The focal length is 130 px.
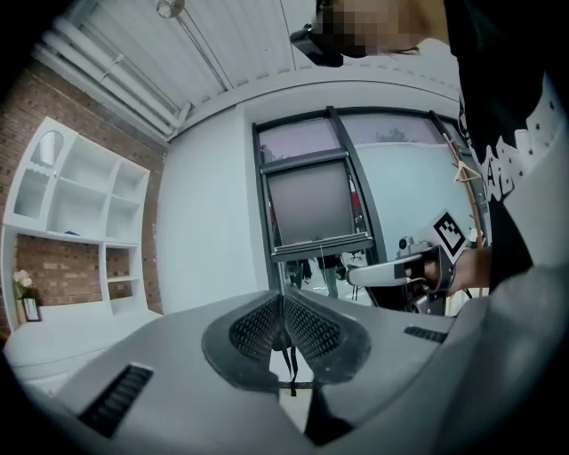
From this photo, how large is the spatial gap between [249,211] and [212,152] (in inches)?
29.63

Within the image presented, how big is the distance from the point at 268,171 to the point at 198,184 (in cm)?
65.4

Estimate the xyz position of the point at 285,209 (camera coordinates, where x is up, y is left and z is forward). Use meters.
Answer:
(0.160, -0.027, 1.251)

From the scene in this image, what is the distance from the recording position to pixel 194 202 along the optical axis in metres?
1.048

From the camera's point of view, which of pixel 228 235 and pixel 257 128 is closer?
pixel 228 235

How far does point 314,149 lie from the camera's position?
124.4 cm

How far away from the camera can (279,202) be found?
4.155 ft

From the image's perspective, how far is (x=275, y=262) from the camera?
110.4 cm

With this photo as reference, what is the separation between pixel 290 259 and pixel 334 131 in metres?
1.386

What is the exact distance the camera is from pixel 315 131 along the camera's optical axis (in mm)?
1275

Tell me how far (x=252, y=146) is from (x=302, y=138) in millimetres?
541

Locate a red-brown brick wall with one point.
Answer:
[44,107]

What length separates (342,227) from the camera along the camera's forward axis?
1.143 m

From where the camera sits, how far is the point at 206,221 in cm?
98.5

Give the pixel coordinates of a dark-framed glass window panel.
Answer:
(311, 200)

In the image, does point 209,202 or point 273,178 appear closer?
point 209,202

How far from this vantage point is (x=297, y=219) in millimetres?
1225

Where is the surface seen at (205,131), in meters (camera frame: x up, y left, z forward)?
(1.062, 0.865, 1.200)

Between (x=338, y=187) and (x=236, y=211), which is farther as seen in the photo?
(x=338, y=187)
